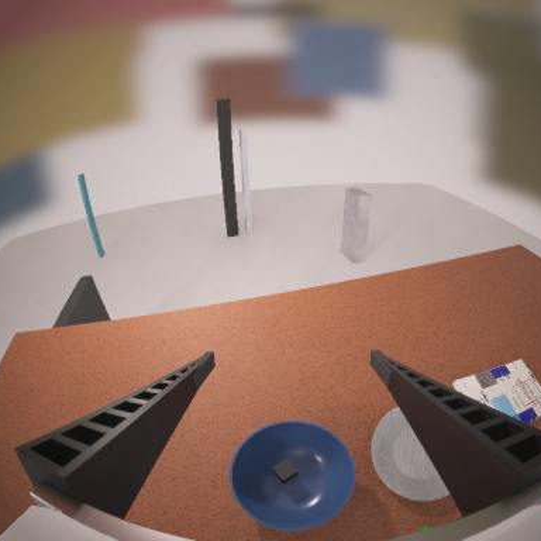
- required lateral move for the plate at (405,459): right
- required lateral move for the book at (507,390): right
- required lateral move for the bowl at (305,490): right
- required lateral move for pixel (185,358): left
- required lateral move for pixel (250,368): left
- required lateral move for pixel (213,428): left
